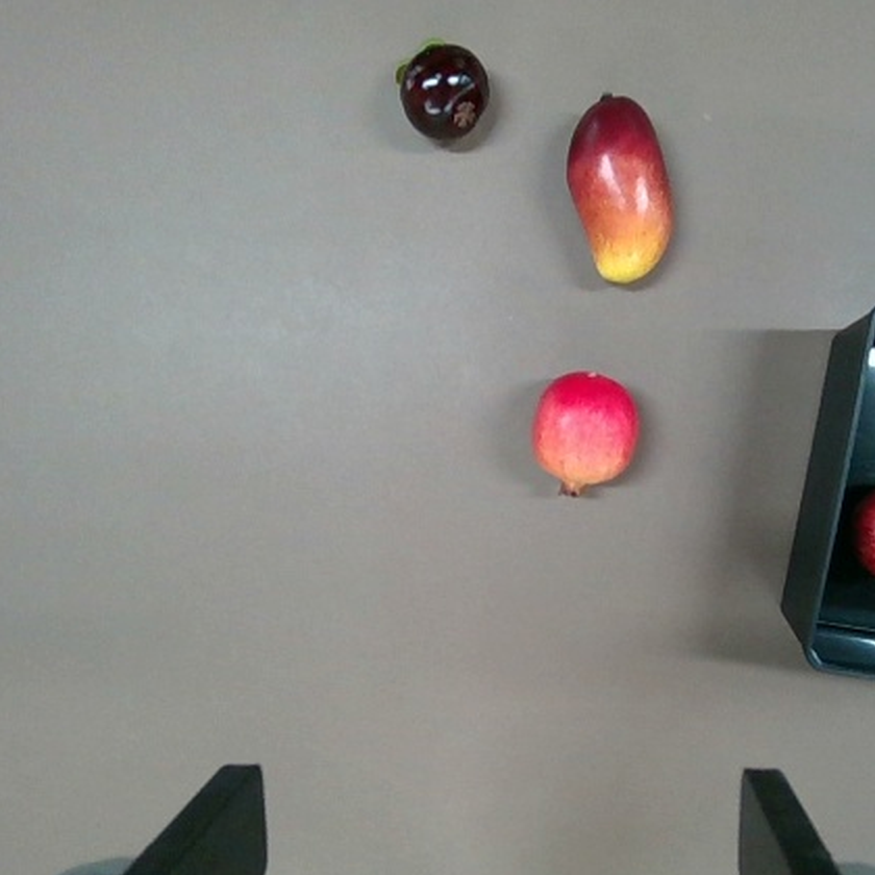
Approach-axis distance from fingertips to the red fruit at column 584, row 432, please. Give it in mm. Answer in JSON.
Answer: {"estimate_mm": 387}
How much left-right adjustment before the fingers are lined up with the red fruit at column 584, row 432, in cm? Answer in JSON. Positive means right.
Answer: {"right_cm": 3.1}
